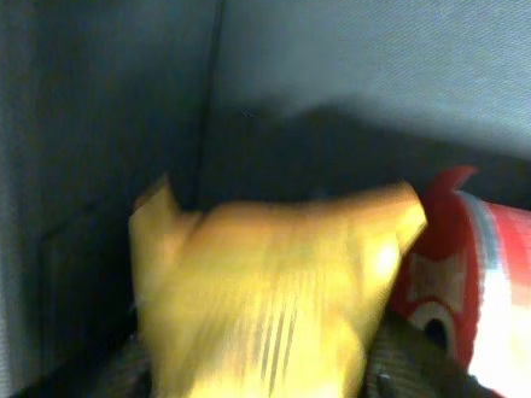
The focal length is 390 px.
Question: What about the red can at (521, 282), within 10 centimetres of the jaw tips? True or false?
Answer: true

